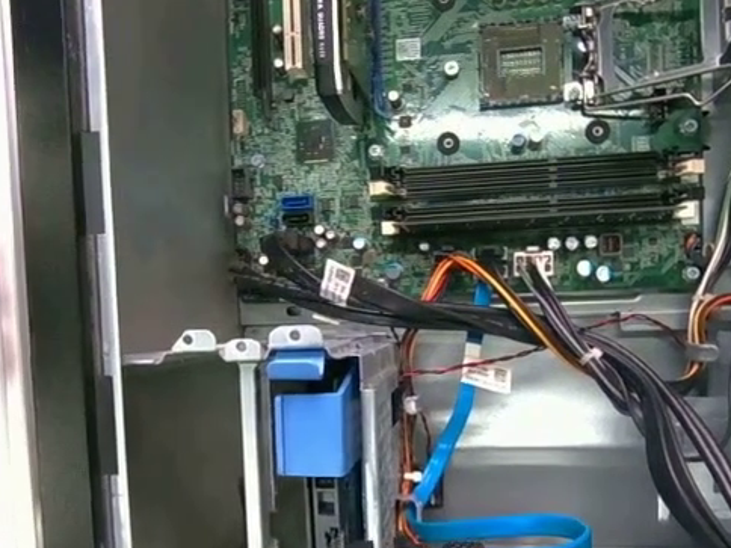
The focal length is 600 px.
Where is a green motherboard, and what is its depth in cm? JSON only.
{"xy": [471, 154], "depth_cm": 31.5}
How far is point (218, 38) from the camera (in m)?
0.323
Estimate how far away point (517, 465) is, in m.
0.336
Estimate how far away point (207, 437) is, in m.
0.301
